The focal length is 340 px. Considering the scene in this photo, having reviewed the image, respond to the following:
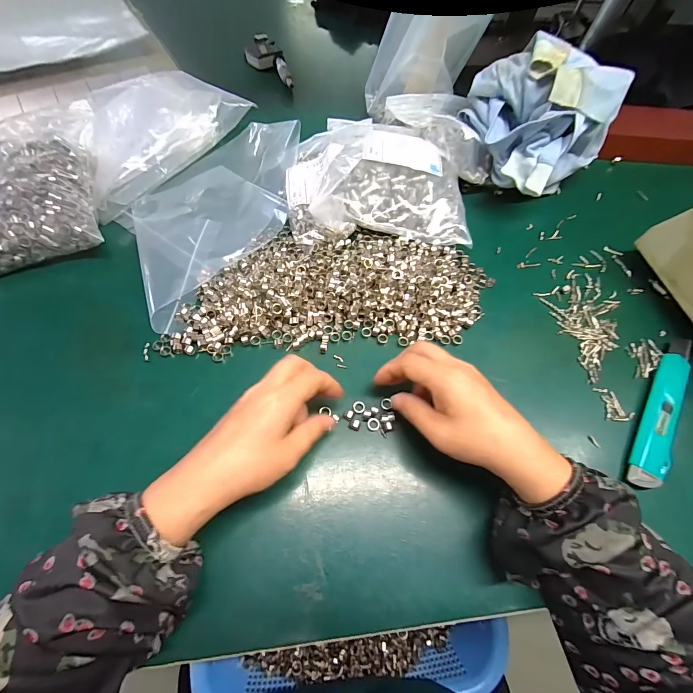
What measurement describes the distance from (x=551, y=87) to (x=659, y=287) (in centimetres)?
26.0

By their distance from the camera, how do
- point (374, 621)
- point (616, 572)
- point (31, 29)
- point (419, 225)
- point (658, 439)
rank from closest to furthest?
1. point (616, 572)
2. point (374, 621)
3. point (658, 439)
4. point (419, 225)
5. point (31, 29)

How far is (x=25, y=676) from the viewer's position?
0.545ft

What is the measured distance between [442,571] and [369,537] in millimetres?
58

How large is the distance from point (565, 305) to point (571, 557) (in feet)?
0.880

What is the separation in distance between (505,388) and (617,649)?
18.7cm

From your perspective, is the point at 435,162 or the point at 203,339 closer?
the point at 203,339

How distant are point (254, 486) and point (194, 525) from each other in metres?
0.039

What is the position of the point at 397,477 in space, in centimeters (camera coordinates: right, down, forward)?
(4.3, 11.0, 28.4)

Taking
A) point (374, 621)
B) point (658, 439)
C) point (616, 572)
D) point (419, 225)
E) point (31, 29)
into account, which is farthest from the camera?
point (31, 29)

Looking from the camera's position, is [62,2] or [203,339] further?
[62,2]

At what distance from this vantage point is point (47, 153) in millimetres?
373

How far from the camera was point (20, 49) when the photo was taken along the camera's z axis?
57.4cm

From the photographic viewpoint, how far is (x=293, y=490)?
27.8 cm

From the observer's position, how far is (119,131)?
1.367ft

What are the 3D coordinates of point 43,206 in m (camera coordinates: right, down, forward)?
(-0.306, -0.141, 0.342)

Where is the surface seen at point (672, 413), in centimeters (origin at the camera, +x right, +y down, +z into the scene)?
(29.8, 6.1, 31.0)

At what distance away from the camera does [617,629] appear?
202 millimetres

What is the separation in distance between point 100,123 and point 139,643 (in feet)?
1.805

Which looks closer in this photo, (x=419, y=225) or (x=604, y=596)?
(x=604, y=596)

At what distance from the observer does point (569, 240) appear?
1.410 ft

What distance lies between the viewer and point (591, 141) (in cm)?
41.7

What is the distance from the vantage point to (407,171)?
414 millimetres
